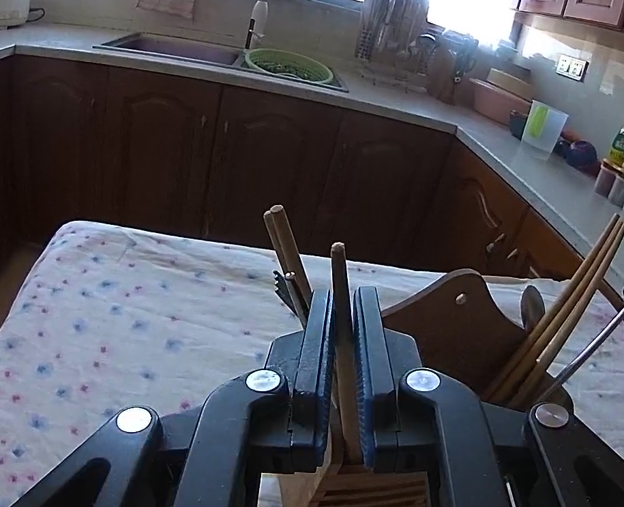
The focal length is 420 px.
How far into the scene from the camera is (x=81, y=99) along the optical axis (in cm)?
106.2

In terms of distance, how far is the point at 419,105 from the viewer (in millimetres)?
1328

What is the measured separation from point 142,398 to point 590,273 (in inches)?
12.80

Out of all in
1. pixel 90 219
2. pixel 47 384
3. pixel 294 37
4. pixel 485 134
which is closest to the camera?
pixel 47 384

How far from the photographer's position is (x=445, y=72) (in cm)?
146.3

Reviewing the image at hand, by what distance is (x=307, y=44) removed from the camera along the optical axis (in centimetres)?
150.2

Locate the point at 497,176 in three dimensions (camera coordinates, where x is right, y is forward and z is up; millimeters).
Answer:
(461, 963, 184)

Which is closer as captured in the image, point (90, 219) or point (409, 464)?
point (409, 464)

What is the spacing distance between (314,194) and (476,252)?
53.1cm

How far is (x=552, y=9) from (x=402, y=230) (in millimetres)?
941

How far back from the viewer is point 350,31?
1.488 meters

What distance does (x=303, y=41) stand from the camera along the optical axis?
149.4cm

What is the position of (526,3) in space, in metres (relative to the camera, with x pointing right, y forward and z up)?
(0.803, 1.219, 0.918)

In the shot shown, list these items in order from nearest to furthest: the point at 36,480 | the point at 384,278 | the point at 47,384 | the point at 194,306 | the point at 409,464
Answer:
the point at 409,464, the point at 36,480, the point at 47,384, the point at 194,306, the point at 384,278

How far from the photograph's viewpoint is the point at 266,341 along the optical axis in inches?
15.15

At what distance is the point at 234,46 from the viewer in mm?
1474

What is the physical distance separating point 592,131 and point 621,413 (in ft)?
4.071

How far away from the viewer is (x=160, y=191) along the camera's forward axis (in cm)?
126.0

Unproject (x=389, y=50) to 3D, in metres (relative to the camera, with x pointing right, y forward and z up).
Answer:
(0.279, 1.384, 0.733)

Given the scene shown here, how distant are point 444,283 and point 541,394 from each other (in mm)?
98

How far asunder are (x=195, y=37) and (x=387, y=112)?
33.82 inches

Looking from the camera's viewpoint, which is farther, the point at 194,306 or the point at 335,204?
the point at 335,204

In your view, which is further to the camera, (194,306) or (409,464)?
(194,306)
